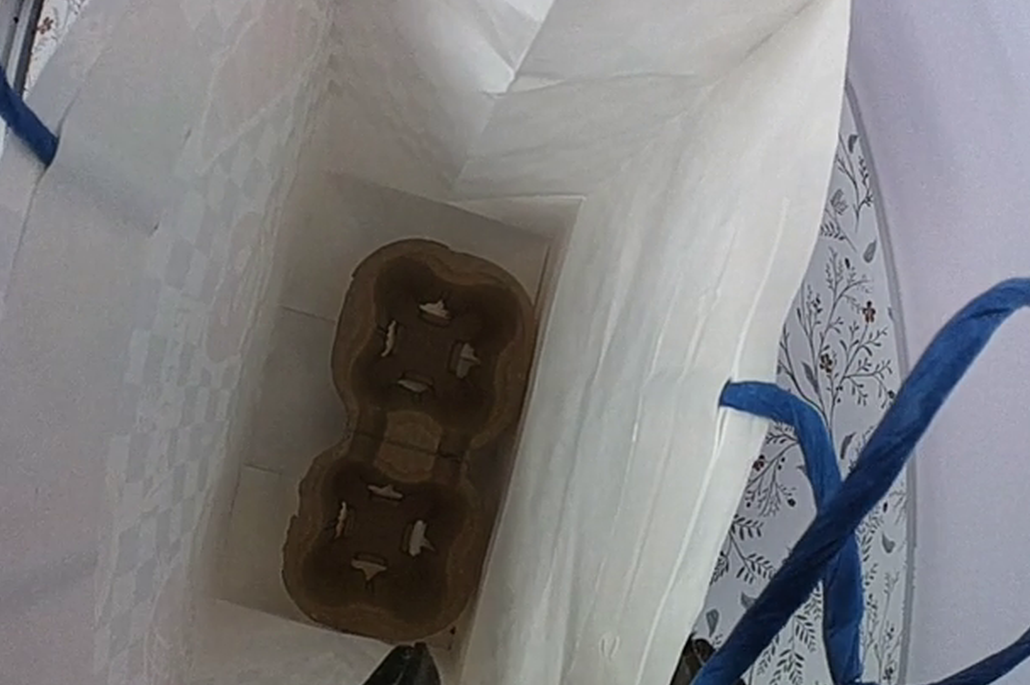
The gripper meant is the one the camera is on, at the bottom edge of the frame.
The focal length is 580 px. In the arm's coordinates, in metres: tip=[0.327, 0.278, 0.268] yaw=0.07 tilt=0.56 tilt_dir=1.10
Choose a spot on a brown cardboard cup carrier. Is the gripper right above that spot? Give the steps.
Brown cardboard cup carrier: pixel (411, 456)
Spot straight below the gripper: (422, 488)
Error right in the picture ≈ -0.006 m
Error up in the picture ≈ 0.017 m
Picture right, in the arm's axes = (cos(yaw), sin(yaw)) = (cos(0.07), sin(0.07)) = (0.998, 0.070)
Picture up, in the arm's axes = (-sin(yaw), cos(yaw)) = (-0.070, 0.998)
Move = error right × picture right + error up × picture up = -0.006 × (0.998, 0.070) + 0.017 × (-0.070, 0.998) = (-0.007, 0.017) m
New position = tip + move = (0.327, 0.278) + (-0.007, 0.017) = (0.320, 0.295) m
Distance to move = √((-0.007)² + 0.017²) = 0.018 m
Lined up (within 0.02 m)? 0.018 < 0.02, so yes
